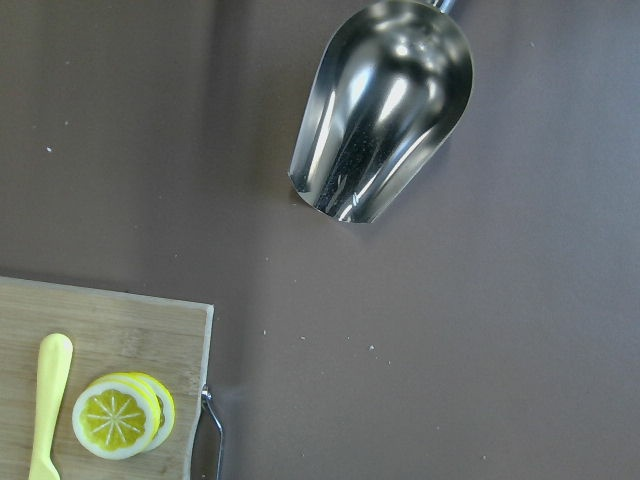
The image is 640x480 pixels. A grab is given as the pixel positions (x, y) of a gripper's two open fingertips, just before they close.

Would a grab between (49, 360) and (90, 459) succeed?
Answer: No

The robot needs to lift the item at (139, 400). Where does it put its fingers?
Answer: [[115, 362], [133, 459]]

